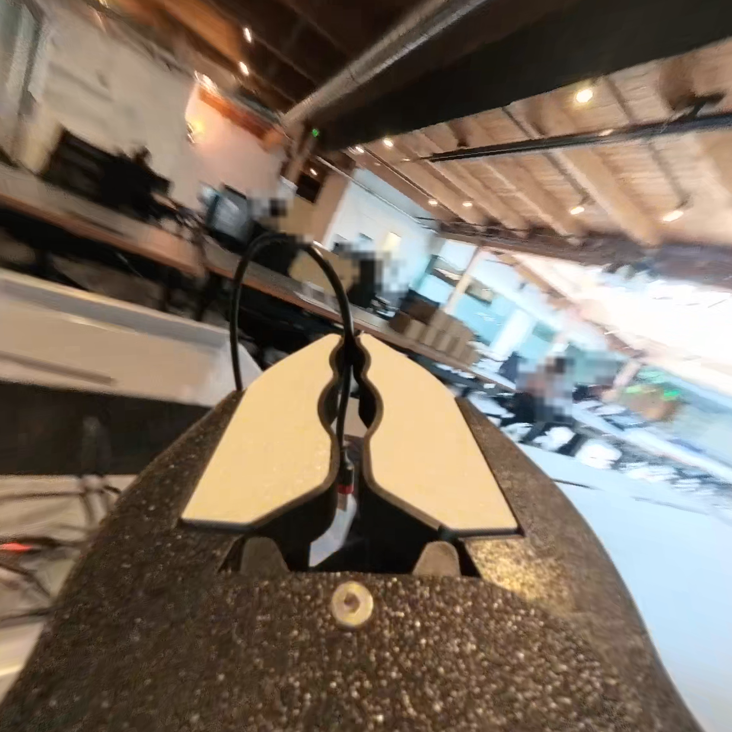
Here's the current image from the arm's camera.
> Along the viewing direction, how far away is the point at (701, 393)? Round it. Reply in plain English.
It's 5.3m away.
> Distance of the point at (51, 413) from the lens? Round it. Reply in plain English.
It's about 0.2m away.
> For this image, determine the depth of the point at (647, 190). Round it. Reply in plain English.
Maybe 4.5m.
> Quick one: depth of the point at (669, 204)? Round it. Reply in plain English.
That's 4.6m.
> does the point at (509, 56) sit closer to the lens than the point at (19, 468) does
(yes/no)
no
